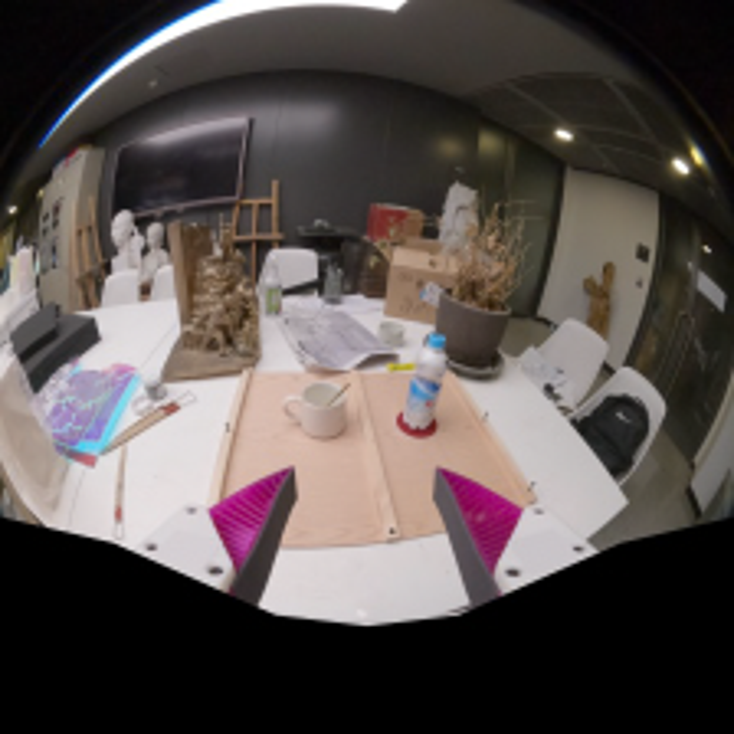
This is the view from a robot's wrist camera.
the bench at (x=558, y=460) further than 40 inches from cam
no
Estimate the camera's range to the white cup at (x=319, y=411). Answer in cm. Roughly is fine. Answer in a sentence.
In this image, the depth of the white cup at (x=319, y=411) is roughly 50 centimetres.
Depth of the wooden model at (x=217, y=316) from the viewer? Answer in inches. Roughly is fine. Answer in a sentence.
From the viewpoint of this photo, the wooden model at (x=217, y=316) is 26 inches away.
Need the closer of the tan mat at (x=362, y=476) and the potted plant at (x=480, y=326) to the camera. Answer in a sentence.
Of the tan mat at (x=362, y=476) and the potted plant at (x=480, y=326), nearest the camera position is the tan mat.
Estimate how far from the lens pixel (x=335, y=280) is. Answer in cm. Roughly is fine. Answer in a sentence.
In this image, the depth of pixel (x=335, y=280) is roughly 113 centimetres.
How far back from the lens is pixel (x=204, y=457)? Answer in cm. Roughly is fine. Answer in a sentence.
From the viewpoint of this photo, pixel (x=204, y=457) is 45 centimetres away.
